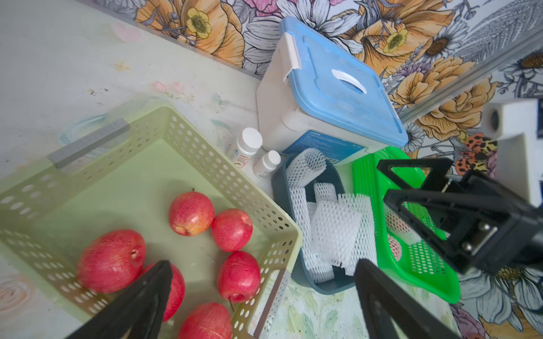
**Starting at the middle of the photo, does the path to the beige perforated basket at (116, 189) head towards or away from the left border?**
towards

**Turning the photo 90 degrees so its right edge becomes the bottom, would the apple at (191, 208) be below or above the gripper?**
above

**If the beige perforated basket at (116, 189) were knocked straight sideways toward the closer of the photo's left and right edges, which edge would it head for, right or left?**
left

